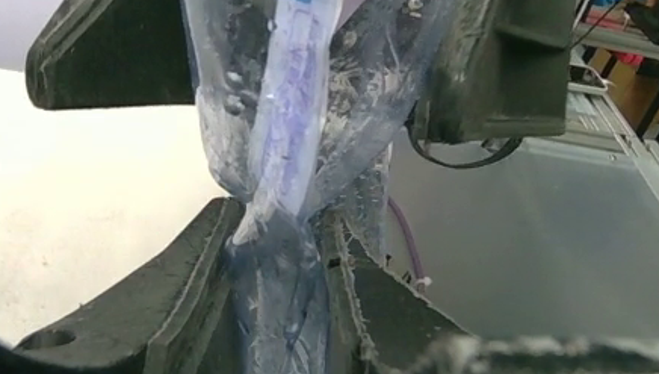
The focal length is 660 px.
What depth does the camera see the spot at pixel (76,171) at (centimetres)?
62.6

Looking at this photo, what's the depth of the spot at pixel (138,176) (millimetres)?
643

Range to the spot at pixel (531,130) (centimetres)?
16.4

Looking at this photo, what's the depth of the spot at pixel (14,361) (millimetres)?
34

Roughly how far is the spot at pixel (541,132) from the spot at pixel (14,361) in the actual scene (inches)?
6.0

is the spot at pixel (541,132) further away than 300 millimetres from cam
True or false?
false

